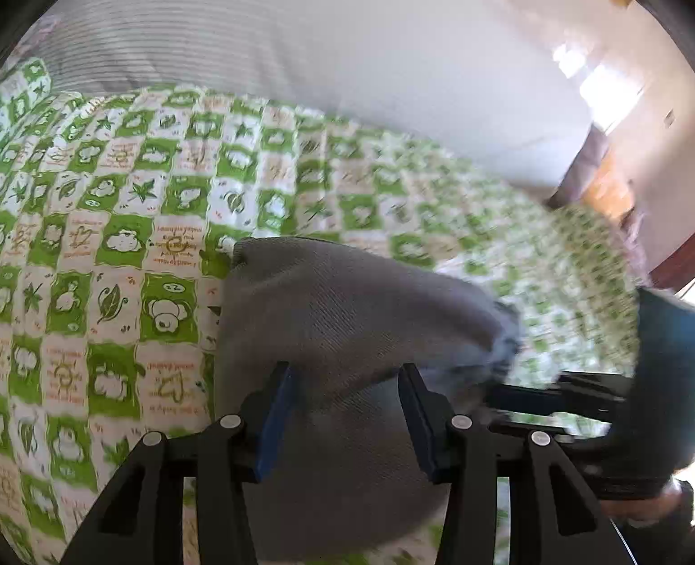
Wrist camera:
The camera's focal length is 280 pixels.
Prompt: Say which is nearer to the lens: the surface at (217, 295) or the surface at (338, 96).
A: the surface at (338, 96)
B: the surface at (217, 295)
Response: B: the surface at (217, 295)

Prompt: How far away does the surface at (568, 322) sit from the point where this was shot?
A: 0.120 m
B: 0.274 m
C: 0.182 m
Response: B: 0.274 m

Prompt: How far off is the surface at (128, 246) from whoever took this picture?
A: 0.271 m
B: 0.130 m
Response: B: 0.130 m

